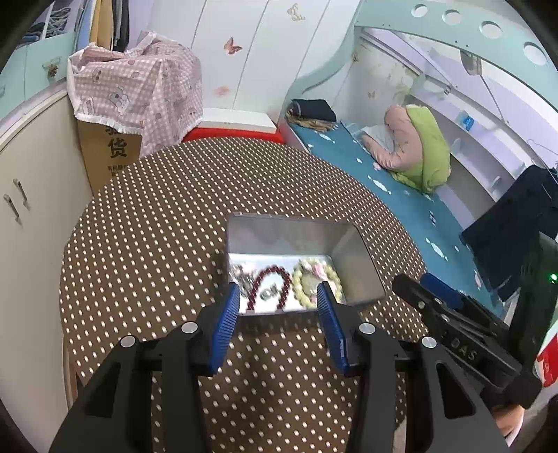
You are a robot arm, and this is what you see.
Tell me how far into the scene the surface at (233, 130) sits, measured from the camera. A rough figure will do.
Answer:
Depth: 125 centimeters.
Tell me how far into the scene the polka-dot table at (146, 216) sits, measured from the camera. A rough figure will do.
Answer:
Depth: 25 centimeters.
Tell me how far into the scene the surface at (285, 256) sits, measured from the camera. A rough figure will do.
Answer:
Depth: 26 centimeters.
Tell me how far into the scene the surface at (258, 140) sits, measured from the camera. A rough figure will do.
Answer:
Depth: 45 centimeters.
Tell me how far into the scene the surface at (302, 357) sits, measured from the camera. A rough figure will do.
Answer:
Depth: 19 centimeters.
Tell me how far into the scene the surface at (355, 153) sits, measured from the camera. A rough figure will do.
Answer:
Depth: 137 centimeters.
